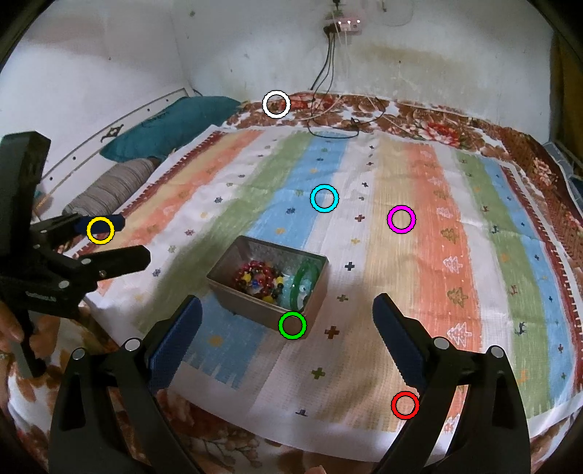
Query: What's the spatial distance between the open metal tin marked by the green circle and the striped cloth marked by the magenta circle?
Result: 0.296 meters
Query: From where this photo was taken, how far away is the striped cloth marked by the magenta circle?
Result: 0.399 meters
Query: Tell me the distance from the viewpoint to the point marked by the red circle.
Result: 0.180 meters
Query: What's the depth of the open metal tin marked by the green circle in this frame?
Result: 0.247 meters
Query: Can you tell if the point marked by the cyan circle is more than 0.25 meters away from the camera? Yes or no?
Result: Yes
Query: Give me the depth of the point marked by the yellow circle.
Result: 0.166 meters
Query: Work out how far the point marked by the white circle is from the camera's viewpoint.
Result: 0.980 meters
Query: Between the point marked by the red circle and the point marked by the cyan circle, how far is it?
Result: 0.408 meters
